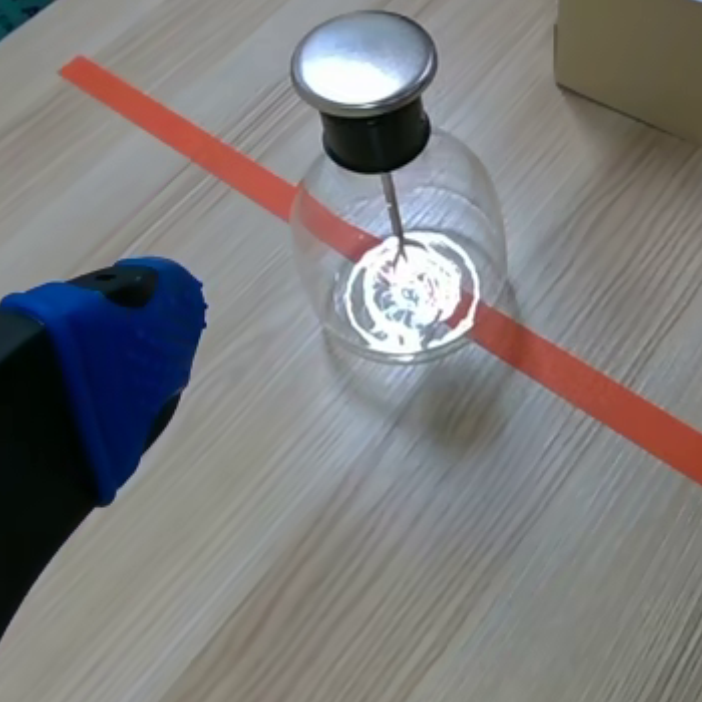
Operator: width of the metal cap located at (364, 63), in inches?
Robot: 1.9 in
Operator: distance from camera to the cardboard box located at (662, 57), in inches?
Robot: 15.4 in
